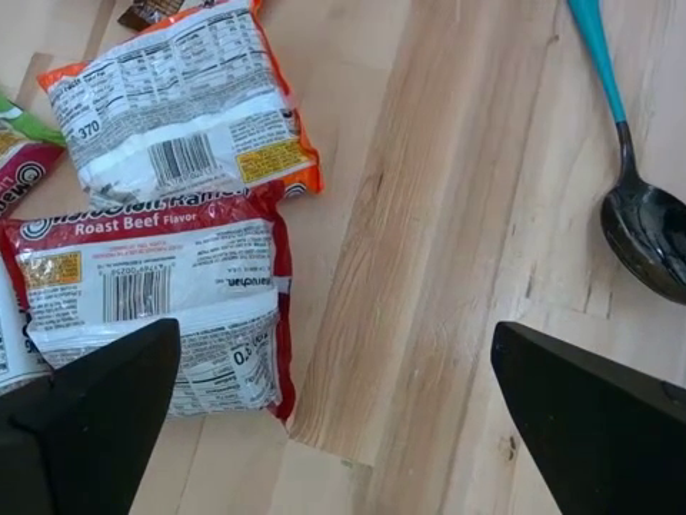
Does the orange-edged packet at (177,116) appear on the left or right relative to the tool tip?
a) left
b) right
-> a
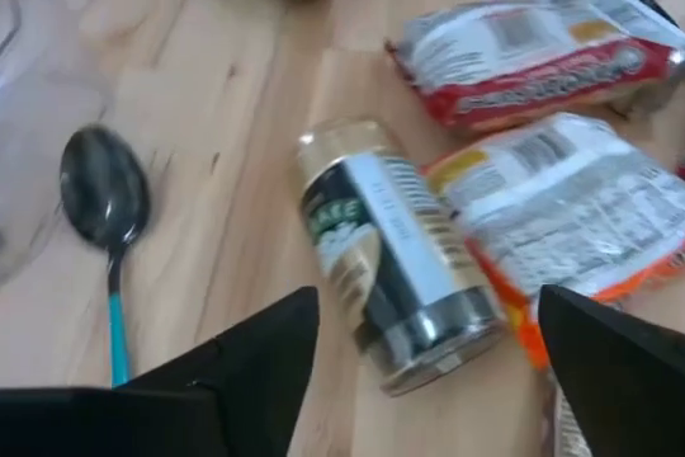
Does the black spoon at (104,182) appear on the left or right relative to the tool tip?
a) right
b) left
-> b
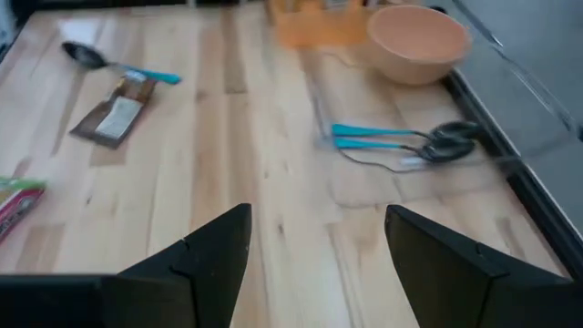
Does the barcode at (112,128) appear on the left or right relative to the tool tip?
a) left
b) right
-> a
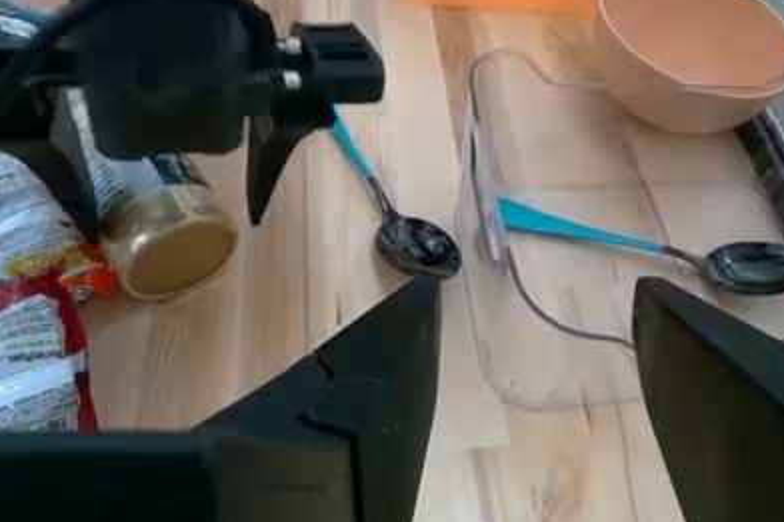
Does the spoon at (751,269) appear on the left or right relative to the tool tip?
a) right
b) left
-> a
